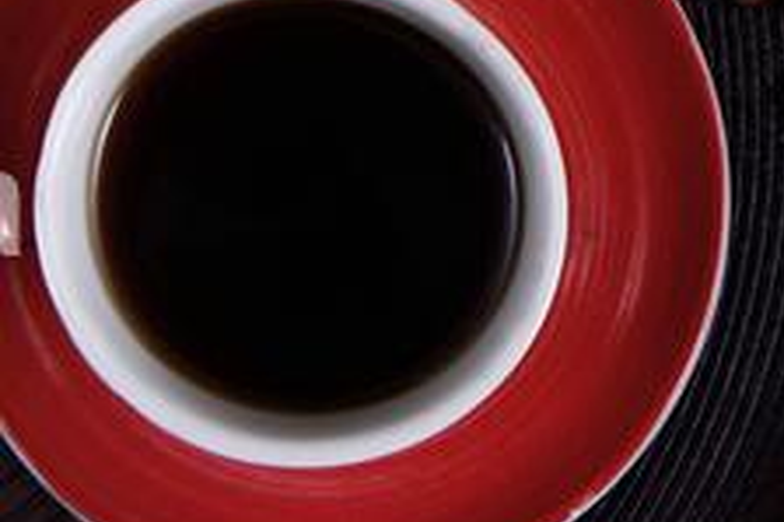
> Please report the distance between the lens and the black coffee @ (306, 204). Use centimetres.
About 49.5 centimetres.
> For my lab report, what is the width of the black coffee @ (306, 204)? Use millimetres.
roughly 64 millimetres
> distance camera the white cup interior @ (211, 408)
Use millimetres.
Estimated at 471 millimetres.
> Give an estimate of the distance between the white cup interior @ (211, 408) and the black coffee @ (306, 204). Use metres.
The distance is about 0.038 metres.
